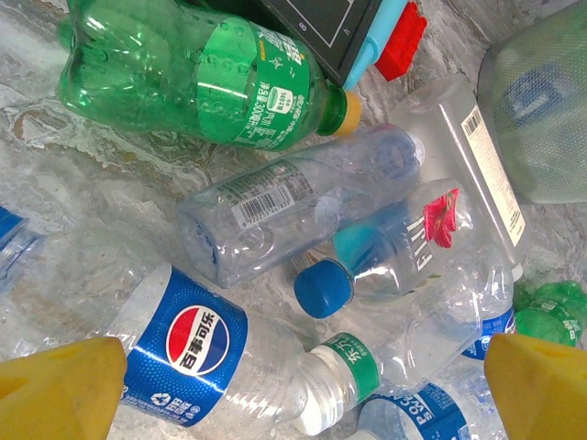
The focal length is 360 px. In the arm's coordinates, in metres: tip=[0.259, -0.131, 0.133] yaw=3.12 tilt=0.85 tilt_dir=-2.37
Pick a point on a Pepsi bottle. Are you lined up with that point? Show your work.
Pepsi bottle: at (183, 339)
Where the gripper would land if lowered straight down: (203, 324)
Error right in the picture ≈ -0.008 m
Error up in the picture ≈ -0.004 m
Picture right, in the arm's axes = (cos(yaw), sin(yaw)) = (cos(3.12), sin(3.12)) = (-1.000, 0.022)
Picture up, in the arm's axes = (-sin(yaw), cos(yaw)) = (-0.022, -1.000)
Move = error right × picture right + error up × picture up = -0.008 × (-1.000, 0.022) + (-0.004) × (-0.022, -1.000) = (0.008, 0.004) m
Target = tip + move = (0.259, -0.131) + (0.008, 0.004) = (0.267, -0.127) m
Length of the move = √(0.008² + 0.004²) = 0.009 m
Lined up (within 0.02 m)? 0.009 < 0.02, so yes
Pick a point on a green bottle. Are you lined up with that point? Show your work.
Green bottle: at (193, 78)
Where the gripper would land if lowered straight down: (203, 324)
Error right in the picture ≈ -0.009 m
Error up in the picture ≈ 0.099 m
Picture right, in the arm's axes = (cos(yaw), sin(yaw)) = (cos(3.12), sin(3.12)) = (-1.000, 0.022)
Picture up, in the arm's axes = (-sin(yaw), cos(yaw)) = (-0.022, -1.000)
Move = error right × picture right + error up × picture up = -0.009 × (-1.000, 0.022) + 0.099 × (-0.022, -1.000) = (0.007, -0.099) m
Target = tip + move = (0.259, -0.131) + (0.007, -0.099) = (0.266, -0.230) m
Length of the move = √(0.007² + (-0.099)²) = 0.099 m
Lined up (within 0.02 m)? 0.099 ≥ 0.02, so no
